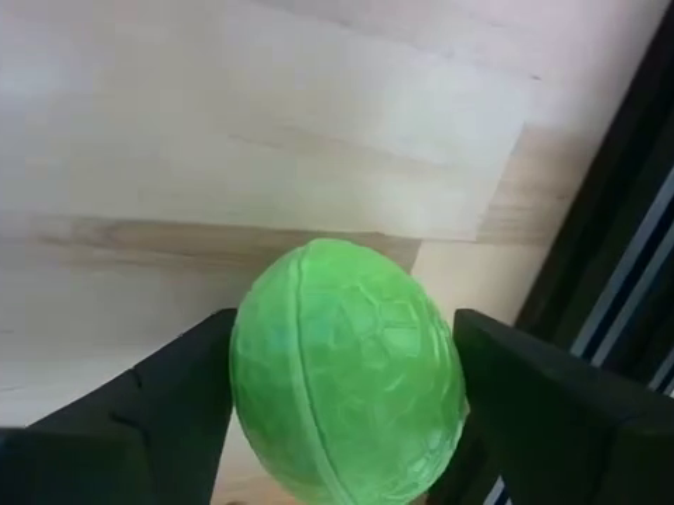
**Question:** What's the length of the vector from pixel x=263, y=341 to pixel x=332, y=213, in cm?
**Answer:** 3.7

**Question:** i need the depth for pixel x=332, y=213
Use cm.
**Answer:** 10.8

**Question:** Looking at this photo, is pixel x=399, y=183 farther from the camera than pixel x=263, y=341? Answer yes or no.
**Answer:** yes

